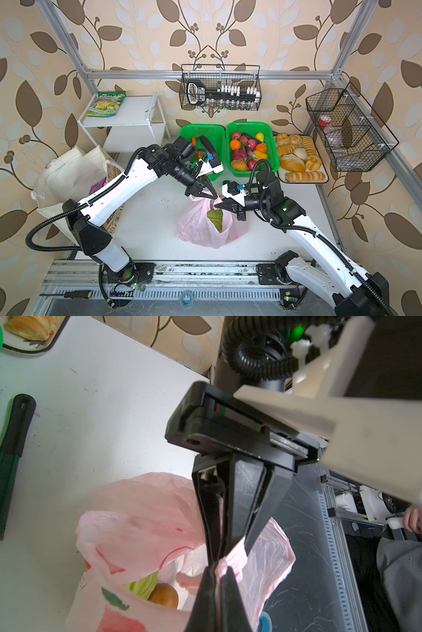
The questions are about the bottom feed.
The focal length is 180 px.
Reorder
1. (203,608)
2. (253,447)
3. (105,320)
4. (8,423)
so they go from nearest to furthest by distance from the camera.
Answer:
1. (203,608)
2. (253,447)
3. (8,423)
4. (105,320)

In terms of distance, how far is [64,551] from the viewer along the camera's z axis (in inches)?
11.53

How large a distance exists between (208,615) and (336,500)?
2.740ft

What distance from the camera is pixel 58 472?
323mm

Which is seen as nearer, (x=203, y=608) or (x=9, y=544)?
(x=203, y=608)

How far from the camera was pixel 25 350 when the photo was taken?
1.145ft

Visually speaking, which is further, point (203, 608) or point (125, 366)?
point (125, 366)

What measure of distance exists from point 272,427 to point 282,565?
0.440ft

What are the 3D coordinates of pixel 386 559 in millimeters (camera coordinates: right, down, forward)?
(731, 331, 729)

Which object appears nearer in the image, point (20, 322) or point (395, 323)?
point (395, 323)

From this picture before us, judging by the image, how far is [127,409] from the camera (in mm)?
421

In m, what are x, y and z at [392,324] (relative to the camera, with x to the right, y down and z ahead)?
(0.050, -0.039, 0.048)

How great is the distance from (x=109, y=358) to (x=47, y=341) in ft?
0.347

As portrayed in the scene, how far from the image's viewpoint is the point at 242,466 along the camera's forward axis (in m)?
0.100

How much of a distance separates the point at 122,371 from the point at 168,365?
0.137 m

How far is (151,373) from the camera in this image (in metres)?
0.487

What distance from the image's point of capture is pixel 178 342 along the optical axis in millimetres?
567

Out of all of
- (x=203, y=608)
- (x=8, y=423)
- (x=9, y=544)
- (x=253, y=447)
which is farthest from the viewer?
(x=8, y=423)

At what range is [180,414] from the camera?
106mm

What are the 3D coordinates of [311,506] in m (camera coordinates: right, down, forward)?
(0.348, 0.105, 0.621)

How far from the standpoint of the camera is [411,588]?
2.166ft

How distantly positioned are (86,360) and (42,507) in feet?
0.999

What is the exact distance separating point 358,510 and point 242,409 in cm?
92.7
